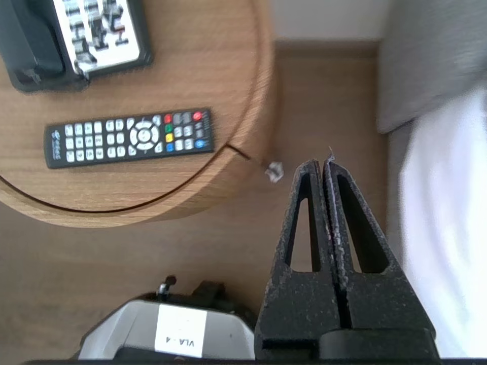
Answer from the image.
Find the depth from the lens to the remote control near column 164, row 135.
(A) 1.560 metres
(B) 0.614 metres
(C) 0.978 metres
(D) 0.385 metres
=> D
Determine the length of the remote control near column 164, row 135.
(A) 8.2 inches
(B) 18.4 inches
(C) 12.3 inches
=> A
